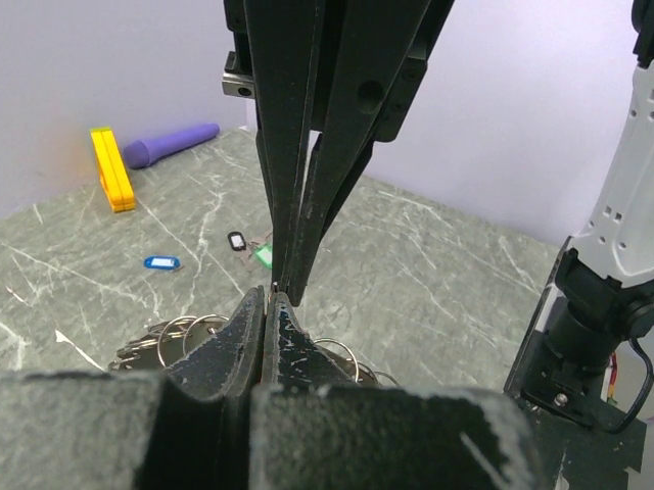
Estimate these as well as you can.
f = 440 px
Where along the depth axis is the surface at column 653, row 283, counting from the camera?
It's about 429 mm away.

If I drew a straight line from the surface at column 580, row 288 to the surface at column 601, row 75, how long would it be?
~349 mm

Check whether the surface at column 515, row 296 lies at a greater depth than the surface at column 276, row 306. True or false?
True.

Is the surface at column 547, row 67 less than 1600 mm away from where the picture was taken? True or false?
True.

